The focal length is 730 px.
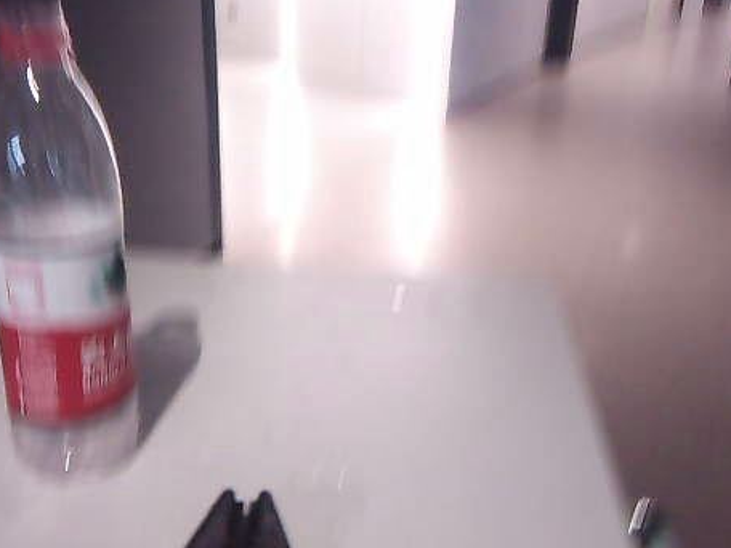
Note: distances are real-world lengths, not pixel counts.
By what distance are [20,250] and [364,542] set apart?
8.34 inches

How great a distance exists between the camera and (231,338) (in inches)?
21.08

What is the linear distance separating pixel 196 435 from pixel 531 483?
190 millimetres

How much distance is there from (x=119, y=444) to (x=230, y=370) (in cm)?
11.3

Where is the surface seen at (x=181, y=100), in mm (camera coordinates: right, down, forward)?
(-654, -620, 2543)

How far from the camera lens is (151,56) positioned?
232.4cm

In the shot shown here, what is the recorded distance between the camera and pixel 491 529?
370 mm

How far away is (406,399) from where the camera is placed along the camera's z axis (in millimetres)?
472

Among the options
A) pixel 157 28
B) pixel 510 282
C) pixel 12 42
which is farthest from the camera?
pixel 157 28

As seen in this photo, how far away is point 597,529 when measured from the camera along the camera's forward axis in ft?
1.232

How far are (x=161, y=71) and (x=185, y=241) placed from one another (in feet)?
2.146

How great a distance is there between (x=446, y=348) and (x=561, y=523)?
0.179m

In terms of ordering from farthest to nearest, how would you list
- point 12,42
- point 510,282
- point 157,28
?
point 157,28, point 510,282, point 12,42

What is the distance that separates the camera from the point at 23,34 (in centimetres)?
30.1

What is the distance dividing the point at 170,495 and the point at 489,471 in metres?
0.172

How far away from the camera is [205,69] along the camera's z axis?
2.667 meters

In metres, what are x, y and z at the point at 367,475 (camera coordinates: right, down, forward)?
(0.001, 0.109, 0.402)

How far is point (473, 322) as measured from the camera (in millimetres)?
580

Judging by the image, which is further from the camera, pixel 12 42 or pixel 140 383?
pixel 140 383

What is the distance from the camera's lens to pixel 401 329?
0.562m

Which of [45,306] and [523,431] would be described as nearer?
[45,306]

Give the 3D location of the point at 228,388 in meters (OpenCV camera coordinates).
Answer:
(-0.089, 0.074, 0.473)

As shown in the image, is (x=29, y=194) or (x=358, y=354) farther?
(x=358, y=354)
